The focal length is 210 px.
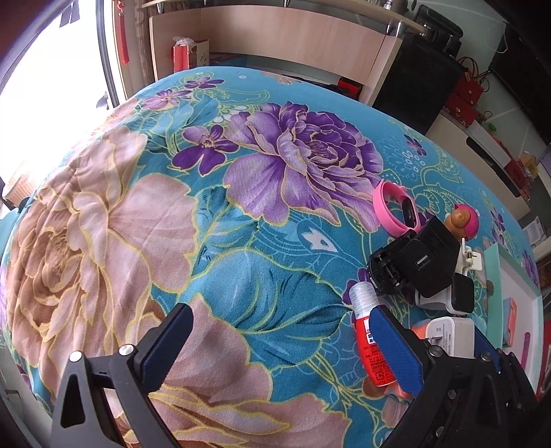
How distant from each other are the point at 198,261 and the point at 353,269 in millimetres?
114

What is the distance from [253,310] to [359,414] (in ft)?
0.36

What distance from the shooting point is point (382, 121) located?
0.28 metres

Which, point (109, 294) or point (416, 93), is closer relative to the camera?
point (109, 294)

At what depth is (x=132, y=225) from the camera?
13.9 centimetres

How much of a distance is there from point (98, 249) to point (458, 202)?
0.43 meters

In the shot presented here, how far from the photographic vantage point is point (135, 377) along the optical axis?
0.168ft

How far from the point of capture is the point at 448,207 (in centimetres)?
22.2

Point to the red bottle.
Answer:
[368,337]

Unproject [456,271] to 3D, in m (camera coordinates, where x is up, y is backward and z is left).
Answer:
(-0.026, -0.146, -0.165)

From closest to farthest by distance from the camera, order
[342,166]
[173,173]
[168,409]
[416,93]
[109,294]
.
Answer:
1. [168,409]
2. [109,294]
3. [173,173]
4. [342,166]
5. [416,93]

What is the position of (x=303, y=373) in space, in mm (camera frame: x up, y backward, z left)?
(-82, -115, -15)

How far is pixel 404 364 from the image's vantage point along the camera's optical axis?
0.222 feet

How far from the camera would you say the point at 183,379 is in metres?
0.10

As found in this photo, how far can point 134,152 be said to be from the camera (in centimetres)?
16.3

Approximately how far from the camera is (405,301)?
15.2 centimetres

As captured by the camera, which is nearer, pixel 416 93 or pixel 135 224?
pixel 135 224

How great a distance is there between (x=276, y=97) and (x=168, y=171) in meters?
0.20
